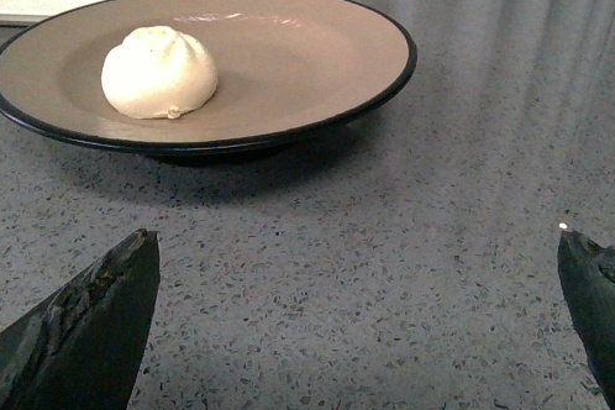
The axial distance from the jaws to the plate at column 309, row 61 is 21.2 cm.
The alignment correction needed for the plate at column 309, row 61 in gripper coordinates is 0.8 cm left and 4.4 cm down.
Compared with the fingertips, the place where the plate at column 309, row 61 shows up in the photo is higher.
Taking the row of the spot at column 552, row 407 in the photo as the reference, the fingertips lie above it.
